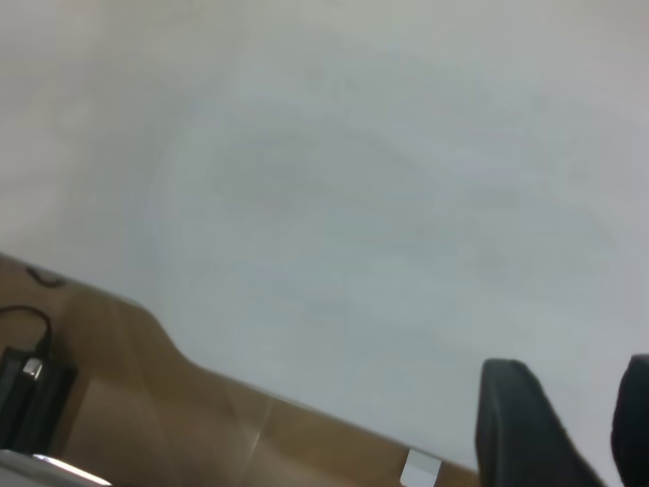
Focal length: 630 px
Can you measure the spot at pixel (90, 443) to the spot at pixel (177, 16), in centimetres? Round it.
123 centimetres
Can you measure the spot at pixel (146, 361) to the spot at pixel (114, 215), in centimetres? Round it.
115 centimetres
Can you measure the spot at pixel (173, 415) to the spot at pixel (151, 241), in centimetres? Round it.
114 centimetres
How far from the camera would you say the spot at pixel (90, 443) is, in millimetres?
1464 millimetres
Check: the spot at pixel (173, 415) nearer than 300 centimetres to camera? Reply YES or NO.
YES
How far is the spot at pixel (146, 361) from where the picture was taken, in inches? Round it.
60 inches
